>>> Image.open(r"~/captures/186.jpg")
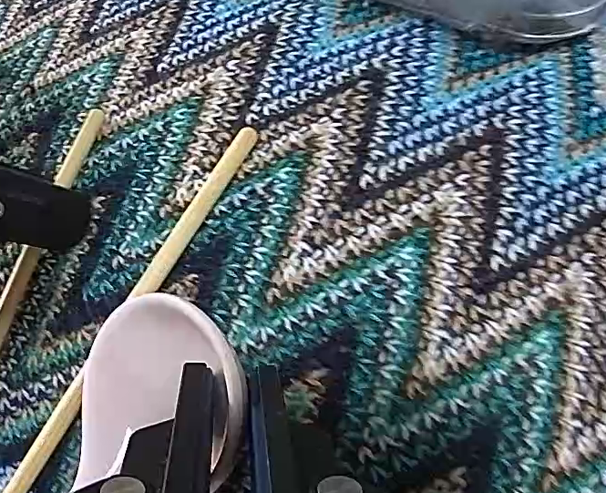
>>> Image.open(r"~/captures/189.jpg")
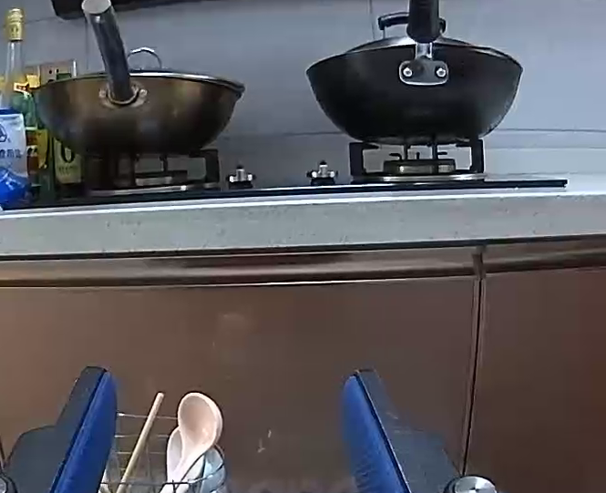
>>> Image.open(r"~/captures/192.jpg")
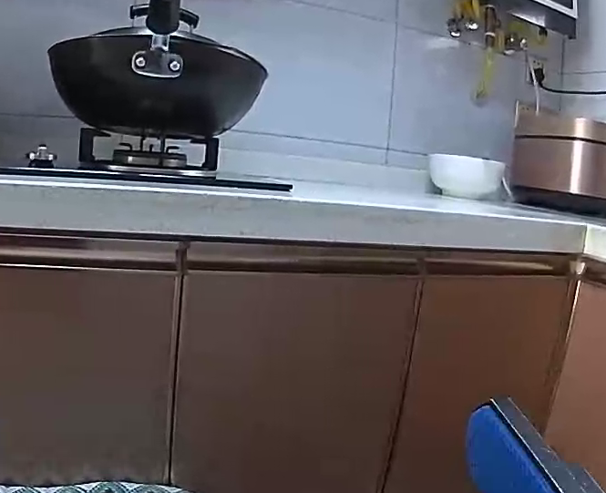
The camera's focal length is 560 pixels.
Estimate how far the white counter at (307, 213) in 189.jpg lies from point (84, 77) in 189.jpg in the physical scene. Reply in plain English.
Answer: A straight line from point (84, 77) in 189.jpg to the white counter at (307, 213) in 189.jpg would be 14.4 inches long.
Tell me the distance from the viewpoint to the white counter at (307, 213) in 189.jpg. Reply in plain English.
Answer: The estimated depth of the white counter at (307, 213) in 189.jpg from the camera is 21.3 inches.
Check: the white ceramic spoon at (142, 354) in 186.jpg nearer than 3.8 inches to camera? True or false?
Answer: false
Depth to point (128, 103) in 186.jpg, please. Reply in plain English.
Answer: The image puts point (128, 103) in 186.jpg at a depth of 6.9 inches.
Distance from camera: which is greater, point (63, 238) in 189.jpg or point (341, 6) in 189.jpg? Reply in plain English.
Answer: Depth comparison of point (63, 238) in 189.jpg and point (341, 6) in 189.jpg: the farther is point (341, 6) in 189.jpg.
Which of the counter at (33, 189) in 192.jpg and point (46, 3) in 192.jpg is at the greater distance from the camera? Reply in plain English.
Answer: Comparing the counter at (33, 189) in 192.jpg with point (46, 3) in 192.jpg, the object at greater depth is point (46, 3) in 192.jpg.
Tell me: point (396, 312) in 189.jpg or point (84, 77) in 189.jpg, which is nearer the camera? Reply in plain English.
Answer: Looking at point (396, 312) in 189.jpg and point (84, 77) in 189.jpg, the camera sits closer to point (396, 312) in 189.jpg.
